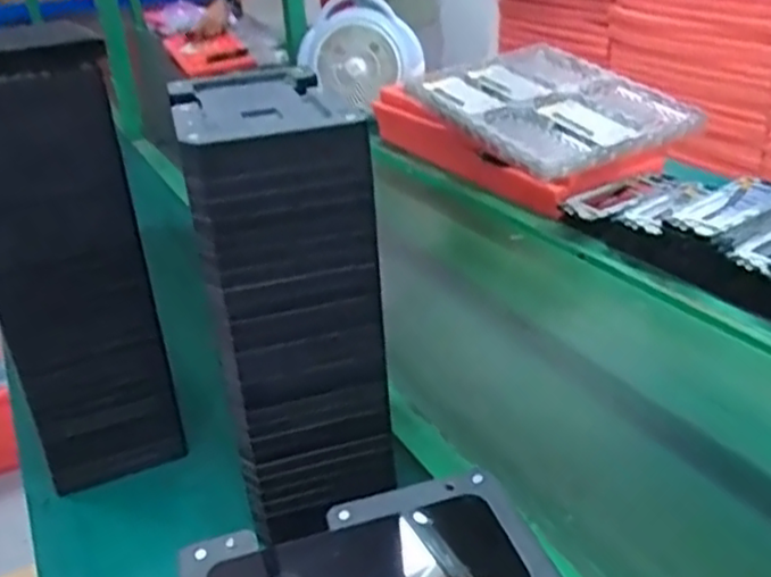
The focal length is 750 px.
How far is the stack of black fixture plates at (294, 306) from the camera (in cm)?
57.6
